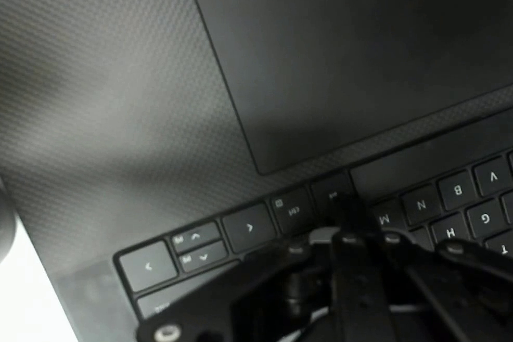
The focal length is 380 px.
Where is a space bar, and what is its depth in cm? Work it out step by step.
Position in the image: (442, 154)
Opposite edges: (438, 136), (450, 169)
Span in the image = √((450 − 438)² + (169 − 136)²) = 35 px
True span ≈ 1.7 cm
Depth = focal length × true span ÷ span in the image = 380 × 1.7 ÷ 35 = 18.5 cm
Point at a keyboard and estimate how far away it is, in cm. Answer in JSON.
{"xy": [495, 184], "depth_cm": 18.1}
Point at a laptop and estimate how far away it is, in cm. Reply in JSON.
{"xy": [185, 112], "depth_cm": 15.7}
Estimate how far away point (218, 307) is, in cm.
9.4
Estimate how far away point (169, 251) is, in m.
0.162
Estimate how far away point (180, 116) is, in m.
0.157
